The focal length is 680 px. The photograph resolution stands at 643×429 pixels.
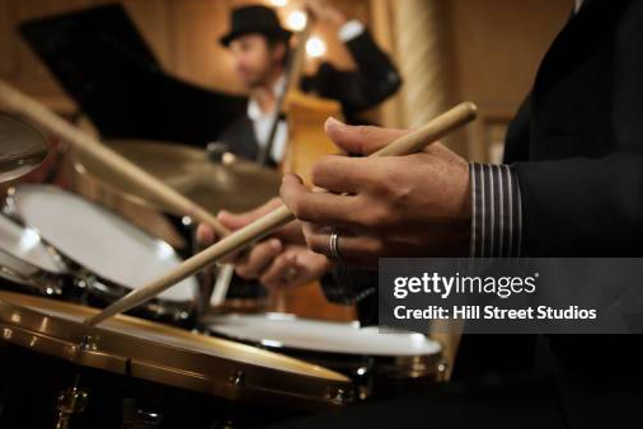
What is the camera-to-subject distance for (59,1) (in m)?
3.93

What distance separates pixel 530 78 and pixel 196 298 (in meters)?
2.85

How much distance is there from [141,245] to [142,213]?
2605 mm

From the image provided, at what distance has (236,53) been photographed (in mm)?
3111

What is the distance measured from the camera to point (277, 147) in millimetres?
2850

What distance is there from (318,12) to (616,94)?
2.51 meters

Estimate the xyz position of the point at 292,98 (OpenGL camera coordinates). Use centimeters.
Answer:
(-11, 45, -259)

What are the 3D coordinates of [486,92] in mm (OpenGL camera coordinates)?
(833, 621, -3434)

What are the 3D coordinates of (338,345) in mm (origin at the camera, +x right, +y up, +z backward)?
(25, -189, -971)

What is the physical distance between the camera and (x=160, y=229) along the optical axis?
3.94 metres

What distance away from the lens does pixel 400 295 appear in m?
0.61

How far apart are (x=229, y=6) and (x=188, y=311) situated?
3.40m

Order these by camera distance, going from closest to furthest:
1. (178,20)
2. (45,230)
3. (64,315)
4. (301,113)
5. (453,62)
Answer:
(64,315) → (45,230) → (301,113) → (453,62) → (178,20)

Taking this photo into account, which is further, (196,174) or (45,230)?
(196,174)

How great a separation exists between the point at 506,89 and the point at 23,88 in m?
2.65

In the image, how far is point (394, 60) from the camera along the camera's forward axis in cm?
367

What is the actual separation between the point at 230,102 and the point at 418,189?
2612 millimetres

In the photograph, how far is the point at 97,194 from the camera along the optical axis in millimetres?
3804

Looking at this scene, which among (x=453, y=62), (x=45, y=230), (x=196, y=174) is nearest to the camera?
(x=45, y=230)

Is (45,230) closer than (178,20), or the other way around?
(45,230)

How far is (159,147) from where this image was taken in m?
1.93

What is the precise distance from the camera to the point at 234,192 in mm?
1887

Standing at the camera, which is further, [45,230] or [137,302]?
[45,230]
